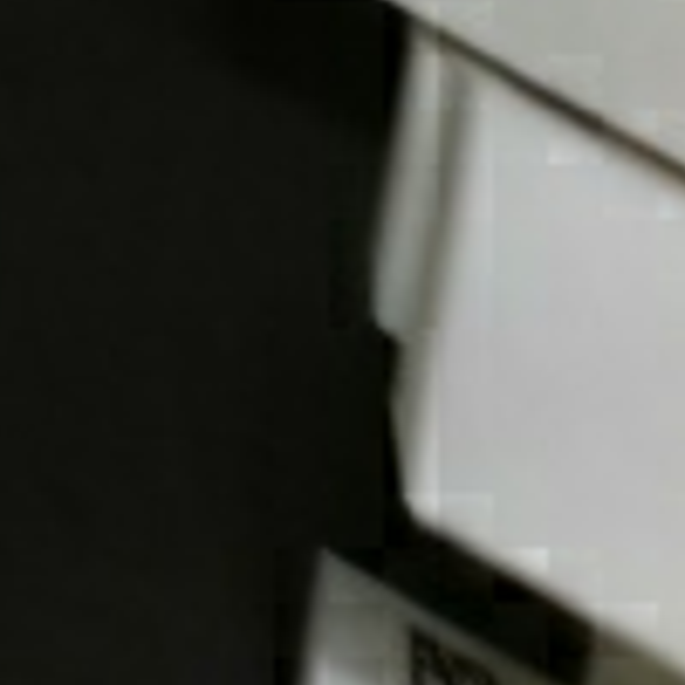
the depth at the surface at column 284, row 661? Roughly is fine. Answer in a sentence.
The surface at column 284, row 661 has a depth from the camera of 0.24 m.
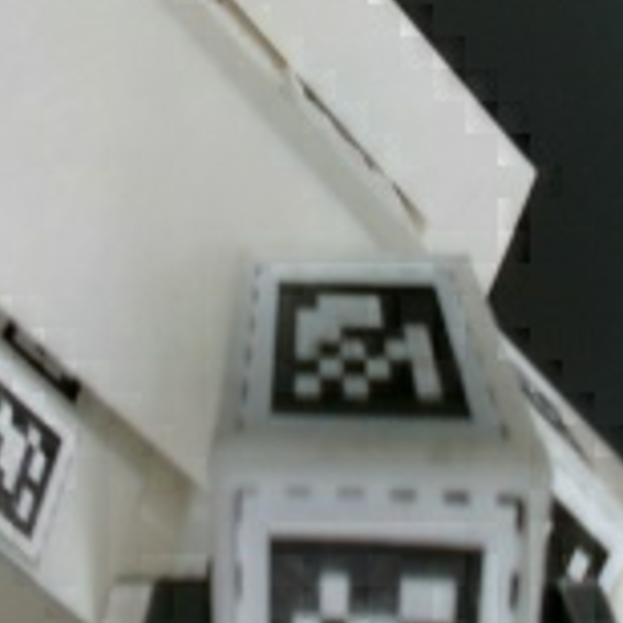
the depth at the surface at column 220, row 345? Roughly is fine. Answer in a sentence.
The surface at column 220, row 345 has a depth from the camera of 0.09 m.
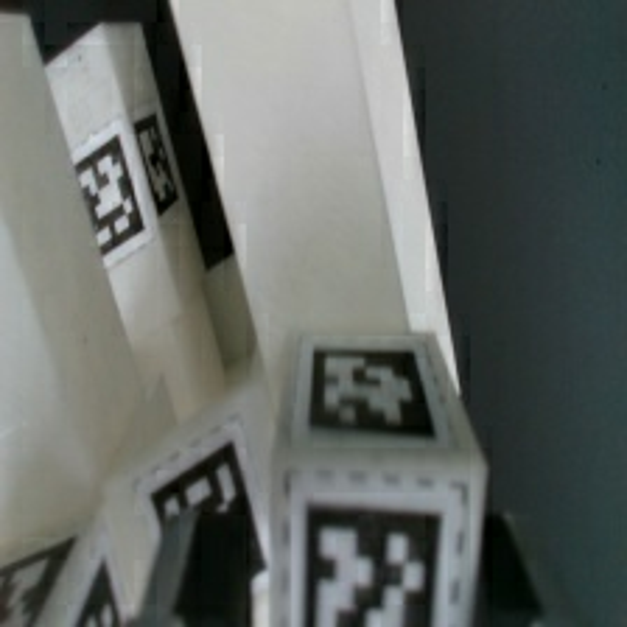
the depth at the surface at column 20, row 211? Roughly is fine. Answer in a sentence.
The surface at column 20, row 211 has a depth from the camera of 0.09 m.
